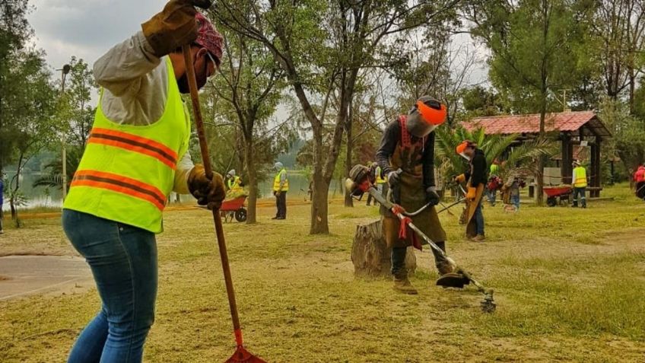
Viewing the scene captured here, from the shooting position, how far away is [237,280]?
22.1 ft

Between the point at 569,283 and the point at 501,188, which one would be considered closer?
the point at 569,283

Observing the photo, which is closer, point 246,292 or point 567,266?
point 246,292

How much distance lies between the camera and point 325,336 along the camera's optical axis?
4160 mm

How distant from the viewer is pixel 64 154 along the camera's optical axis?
1839 centimetres

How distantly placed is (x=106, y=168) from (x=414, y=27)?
35.6ft

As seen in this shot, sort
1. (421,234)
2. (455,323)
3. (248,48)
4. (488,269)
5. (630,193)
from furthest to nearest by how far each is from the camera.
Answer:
(630,193) → (248,48) → (488,269) → (421,234) → (455,323)

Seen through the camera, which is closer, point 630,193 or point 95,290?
point 95,290

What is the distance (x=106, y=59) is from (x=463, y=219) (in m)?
12.9

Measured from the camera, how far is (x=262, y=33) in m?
11.5

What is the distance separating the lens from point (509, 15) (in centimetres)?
2041

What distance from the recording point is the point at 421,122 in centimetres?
579

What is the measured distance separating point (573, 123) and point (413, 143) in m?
20.2

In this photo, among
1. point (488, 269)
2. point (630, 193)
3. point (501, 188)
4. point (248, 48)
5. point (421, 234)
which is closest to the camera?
point (421, 234)

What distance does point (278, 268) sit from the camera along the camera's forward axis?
7.91 metres

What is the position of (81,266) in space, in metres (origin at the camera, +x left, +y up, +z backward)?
(3.38, -1.19, -8.49)

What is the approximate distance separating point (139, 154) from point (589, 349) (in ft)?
10.0

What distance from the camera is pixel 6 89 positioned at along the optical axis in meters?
16.0

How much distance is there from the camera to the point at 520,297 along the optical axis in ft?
17.8

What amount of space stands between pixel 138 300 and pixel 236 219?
53.5 feet

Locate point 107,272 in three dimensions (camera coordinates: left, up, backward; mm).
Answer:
(786, -331, -2215)

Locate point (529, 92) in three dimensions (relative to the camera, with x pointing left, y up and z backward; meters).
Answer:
(-7.32, 3.14, -21.41)

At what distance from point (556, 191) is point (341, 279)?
15.8 m
